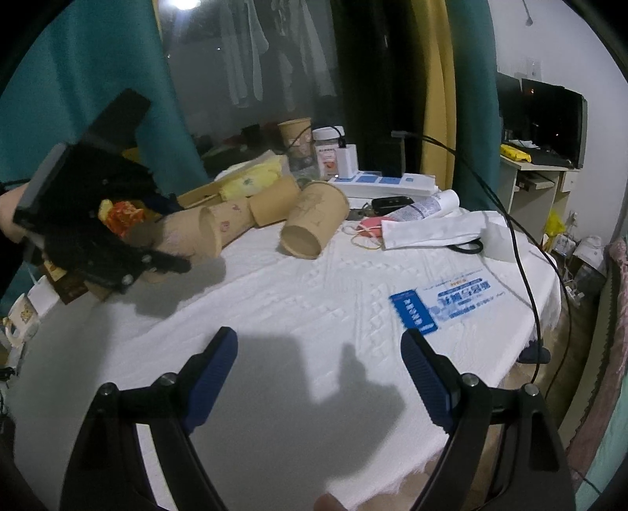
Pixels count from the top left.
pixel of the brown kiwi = Can't see any brown kiwi.
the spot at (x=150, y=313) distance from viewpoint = 27.1 cm.
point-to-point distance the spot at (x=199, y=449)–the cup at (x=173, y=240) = 18.1 cm.
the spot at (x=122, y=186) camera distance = 16.7 cm.
